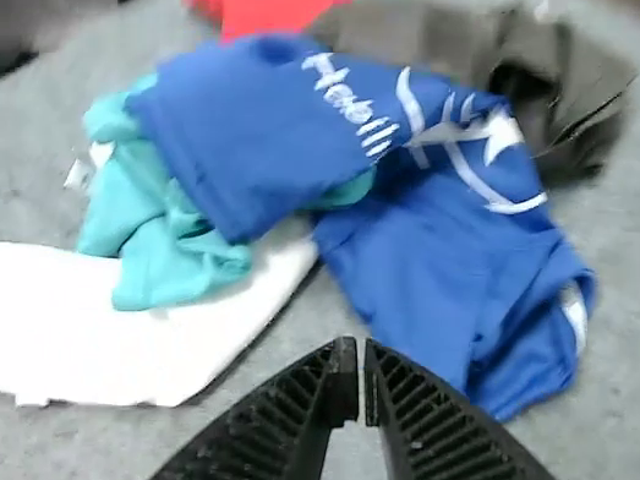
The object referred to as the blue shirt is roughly 25.9 cm long.
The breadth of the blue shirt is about 12.3 cm.
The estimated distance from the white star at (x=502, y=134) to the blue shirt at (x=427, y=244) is 8.0 cm.
